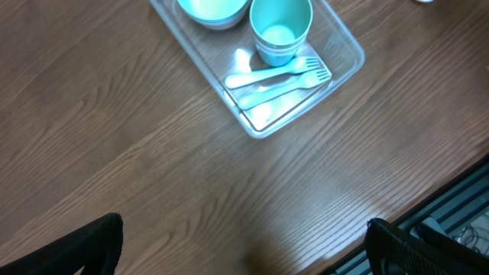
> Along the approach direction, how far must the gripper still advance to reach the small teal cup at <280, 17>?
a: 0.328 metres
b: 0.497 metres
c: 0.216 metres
a: 0.328 metres
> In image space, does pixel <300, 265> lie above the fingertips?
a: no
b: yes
a: no
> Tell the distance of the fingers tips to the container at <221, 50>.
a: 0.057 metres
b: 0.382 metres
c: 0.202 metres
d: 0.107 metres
b: 0.382 metres
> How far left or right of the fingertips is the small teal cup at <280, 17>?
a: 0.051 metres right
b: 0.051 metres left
a: 0.051 metres right
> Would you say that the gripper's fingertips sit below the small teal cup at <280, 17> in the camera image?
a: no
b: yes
b: yes
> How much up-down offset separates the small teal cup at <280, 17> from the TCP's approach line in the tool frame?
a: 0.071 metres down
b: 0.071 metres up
b: 0.071 metres up
